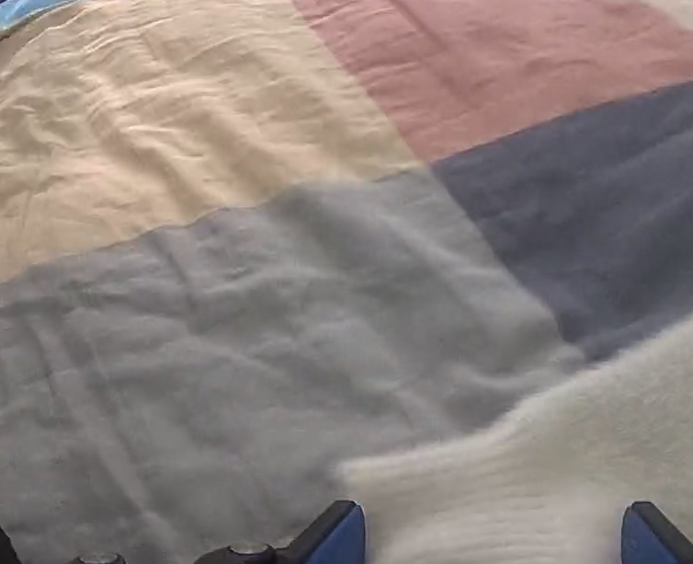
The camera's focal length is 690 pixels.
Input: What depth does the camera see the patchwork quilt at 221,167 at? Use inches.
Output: 9.9 in.
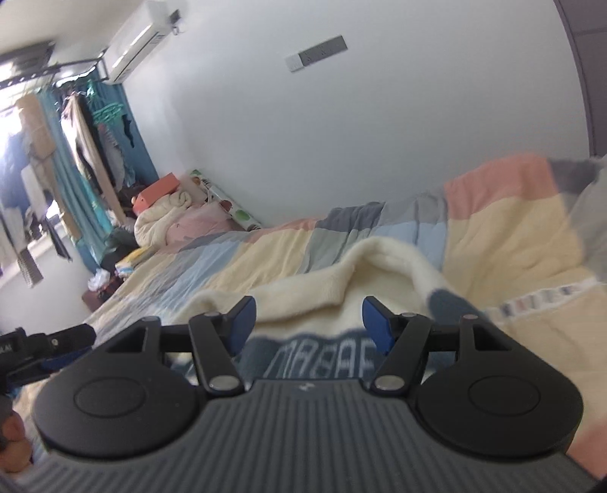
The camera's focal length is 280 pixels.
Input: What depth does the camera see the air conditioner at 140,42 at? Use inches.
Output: 54.3 in.
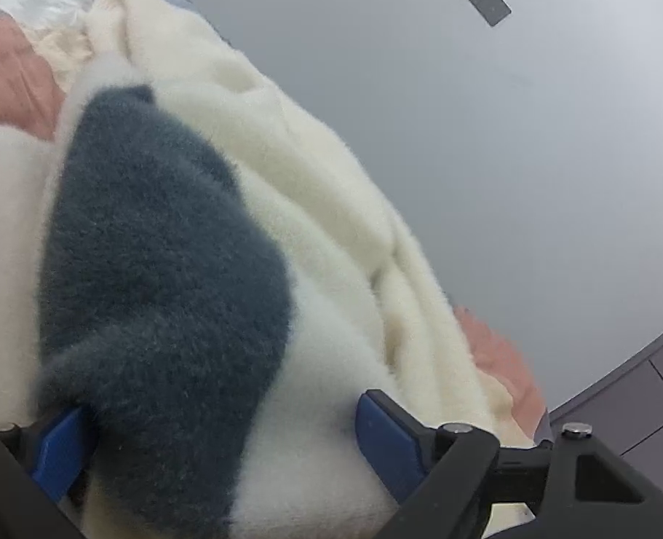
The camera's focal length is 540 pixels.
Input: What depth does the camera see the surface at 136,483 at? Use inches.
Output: 4.7 in.
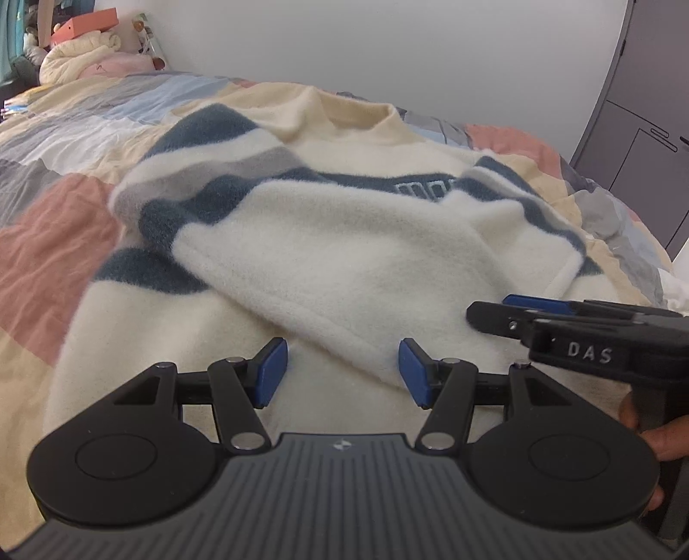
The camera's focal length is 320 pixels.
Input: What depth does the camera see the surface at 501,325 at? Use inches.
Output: 6.4 in.
